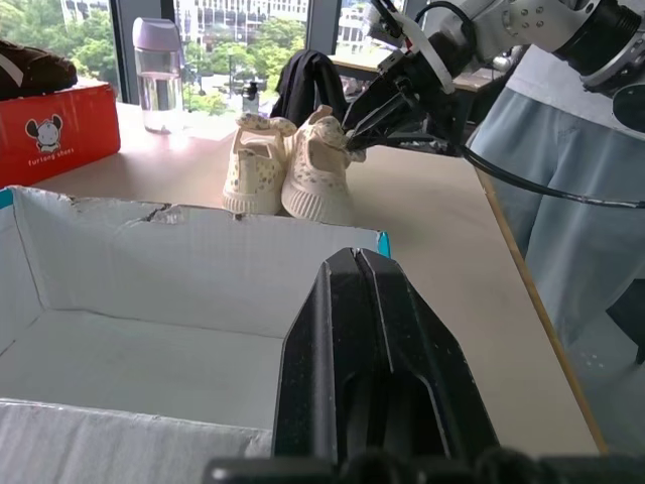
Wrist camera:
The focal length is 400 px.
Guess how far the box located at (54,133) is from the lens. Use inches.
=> 16.9 inches
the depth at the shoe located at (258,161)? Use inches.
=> 15.0 inches
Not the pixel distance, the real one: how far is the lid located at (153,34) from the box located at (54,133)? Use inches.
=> 8.9 inches
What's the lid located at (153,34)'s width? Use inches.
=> 1.8 inches
